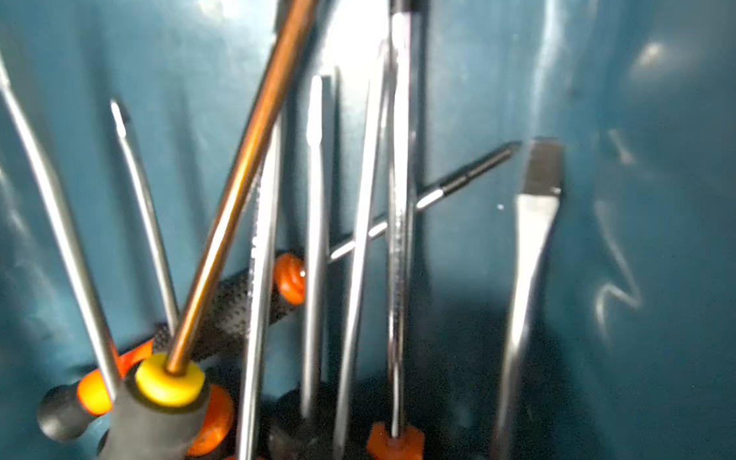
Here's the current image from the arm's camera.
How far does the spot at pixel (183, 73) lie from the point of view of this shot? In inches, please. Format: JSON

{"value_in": 3.7}

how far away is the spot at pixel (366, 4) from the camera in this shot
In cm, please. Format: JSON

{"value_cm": 9.3}

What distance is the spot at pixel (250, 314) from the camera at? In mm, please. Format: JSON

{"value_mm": 101}

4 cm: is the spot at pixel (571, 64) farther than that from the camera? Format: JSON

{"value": true}

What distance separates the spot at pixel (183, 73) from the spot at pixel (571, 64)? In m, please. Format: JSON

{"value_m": 0.077}

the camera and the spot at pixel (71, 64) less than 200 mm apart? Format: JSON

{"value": true}

